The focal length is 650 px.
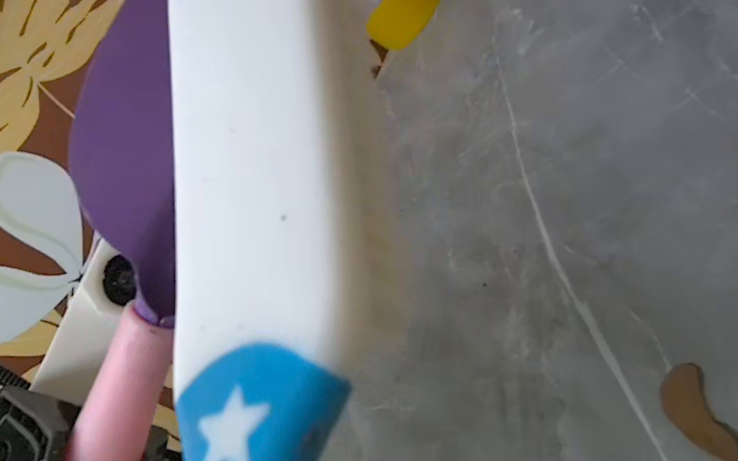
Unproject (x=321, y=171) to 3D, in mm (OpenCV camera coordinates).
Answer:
(-8, -8, 97)

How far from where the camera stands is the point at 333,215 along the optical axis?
0.09 meters

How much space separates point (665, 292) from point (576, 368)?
50 mm

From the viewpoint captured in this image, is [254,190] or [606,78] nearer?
[254,190]

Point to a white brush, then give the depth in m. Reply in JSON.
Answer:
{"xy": [262, 132], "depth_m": 0.104}

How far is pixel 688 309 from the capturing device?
309 mm

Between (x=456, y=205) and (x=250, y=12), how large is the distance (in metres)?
0.38

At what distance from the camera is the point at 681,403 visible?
29.2 centimetres

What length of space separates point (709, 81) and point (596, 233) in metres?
0.08

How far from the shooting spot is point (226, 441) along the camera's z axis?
0.08 m

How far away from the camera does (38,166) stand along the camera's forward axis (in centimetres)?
58.1

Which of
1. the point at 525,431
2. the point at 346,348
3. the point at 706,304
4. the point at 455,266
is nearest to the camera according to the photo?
the point at 346,348

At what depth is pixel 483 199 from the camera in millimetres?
456

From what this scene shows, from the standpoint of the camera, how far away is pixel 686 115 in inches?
14.02

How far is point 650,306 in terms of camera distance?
12.76 inches

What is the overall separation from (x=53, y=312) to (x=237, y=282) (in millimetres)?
590

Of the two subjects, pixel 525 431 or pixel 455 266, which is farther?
pixel 455 266

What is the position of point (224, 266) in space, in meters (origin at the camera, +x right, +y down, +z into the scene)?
(-0.023, 0.005, 0.098)
